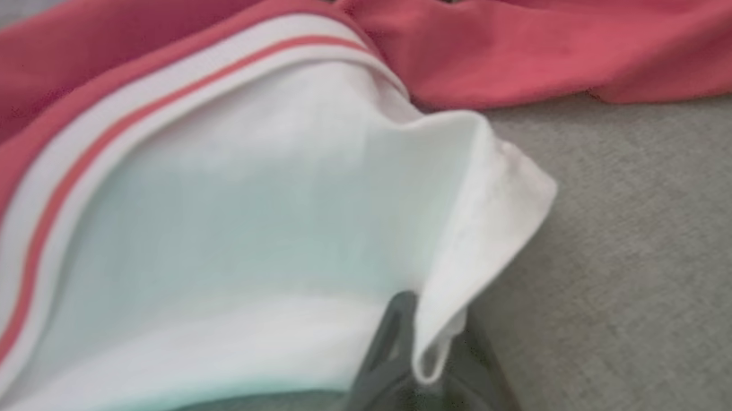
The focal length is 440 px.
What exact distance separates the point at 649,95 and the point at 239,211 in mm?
130

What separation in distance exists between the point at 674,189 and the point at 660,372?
56mm

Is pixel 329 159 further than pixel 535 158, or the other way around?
pixel 535 158

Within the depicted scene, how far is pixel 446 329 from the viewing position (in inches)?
3.07

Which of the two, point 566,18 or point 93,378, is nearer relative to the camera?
point 93,378

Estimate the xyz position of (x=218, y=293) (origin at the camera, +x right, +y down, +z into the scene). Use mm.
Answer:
(-32, 19, 98)

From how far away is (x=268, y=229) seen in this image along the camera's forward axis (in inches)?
3.81

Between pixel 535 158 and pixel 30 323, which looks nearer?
pixel 30 323

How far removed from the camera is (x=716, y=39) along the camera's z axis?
0.428 ft

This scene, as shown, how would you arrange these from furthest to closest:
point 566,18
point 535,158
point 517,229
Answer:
1. point 566,18
2. point 535,158
3. point 517,229

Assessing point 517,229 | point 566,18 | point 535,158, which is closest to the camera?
point 517,229

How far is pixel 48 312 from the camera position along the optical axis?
0.306 ft

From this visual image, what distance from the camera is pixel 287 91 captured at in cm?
9.7

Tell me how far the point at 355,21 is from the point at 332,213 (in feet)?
0.212

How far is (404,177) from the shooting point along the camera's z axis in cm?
9.1

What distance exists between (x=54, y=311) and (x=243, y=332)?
0.123 feet

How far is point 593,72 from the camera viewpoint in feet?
0.430

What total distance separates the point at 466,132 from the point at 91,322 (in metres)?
0.087

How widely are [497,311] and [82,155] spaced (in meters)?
0.090

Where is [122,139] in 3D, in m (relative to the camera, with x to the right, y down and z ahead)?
(-0.047, -0.012, 0.094)

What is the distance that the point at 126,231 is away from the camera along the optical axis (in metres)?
0.096

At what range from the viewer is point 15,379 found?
91 millimetres

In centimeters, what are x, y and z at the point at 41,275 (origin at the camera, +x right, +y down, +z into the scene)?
(-6.4, 1.4, 9.3)
